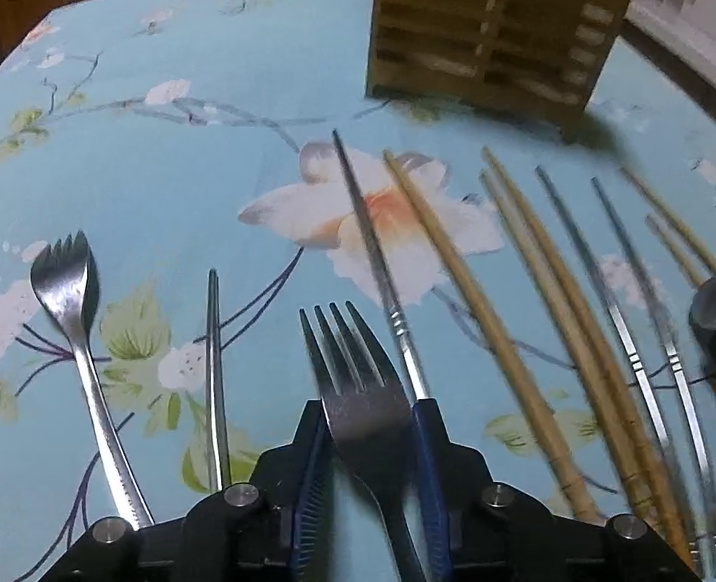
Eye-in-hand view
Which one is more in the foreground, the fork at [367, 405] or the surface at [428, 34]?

fork at [367, 405]

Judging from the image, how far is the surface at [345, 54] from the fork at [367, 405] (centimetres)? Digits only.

27.9

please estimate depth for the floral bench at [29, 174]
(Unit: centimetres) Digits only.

19.6

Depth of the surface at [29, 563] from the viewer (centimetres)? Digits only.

9.1

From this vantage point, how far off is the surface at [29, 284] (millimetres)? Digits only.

153

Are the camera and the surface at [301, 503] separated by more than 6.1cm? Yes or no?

Yes

